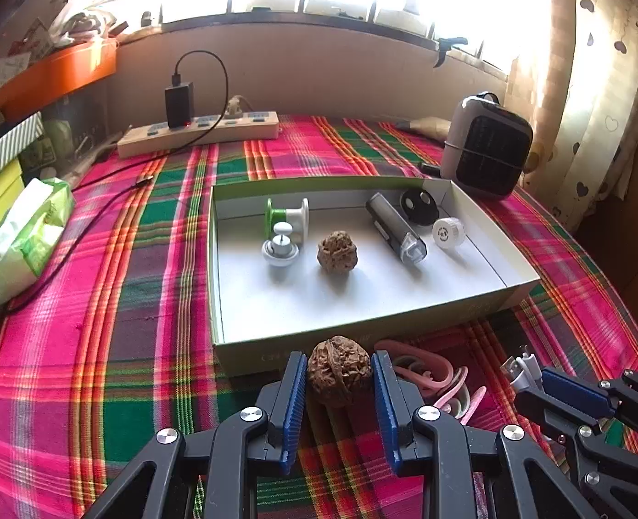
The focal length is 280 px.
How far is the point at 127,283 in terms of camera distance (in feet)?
0.58

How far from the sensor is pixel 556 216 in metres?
0.70

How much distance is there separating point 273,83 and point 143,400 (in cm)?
54.9

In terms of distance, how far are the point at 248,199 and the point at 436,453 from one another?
21.9 centimetres

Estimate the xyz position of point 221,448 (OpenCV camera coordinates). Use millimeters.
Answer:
(-27, 49, 59)

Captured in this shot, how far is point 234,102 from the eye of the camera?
37.9 cm

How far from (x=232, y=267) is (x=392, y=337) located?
119mm

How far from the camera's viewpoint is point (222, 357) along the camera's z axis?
122 mm

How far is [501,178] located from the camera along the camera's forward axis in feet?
1.00

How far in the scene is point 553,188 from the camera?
0.66 metres

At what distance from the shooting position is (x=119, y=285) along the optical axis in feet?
0.57

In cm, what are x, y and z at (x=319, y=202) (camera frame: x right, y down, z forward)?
(0.0, -5.1, 25.1)

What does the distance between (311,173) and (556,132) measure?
491mm

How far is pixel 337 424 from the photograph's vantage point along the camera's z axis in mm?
128

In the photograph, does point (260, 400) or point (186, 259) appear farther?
point (186, 259)

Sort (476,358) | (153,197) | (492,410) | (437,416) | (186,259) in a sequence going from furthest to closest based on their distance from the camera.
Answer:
(153,197) → (186,259) → (476,358) → (492,410) → (437,416)

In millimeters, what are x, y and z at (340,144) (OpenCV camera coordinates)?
(31, -173, 401)

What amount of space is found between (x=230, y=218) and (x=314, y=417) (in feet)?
0.57

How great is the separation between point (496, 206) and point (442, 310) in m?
0.28

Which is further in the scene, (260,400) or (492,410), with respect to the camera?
(492,410)

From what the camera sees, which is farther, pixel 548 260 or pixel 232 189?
pixel 548 260

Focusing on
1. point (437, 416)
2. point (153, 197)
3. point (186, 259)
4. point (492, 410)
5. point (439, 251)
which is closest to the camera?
point (437, 416)

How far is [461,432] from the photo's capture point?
0.199ft
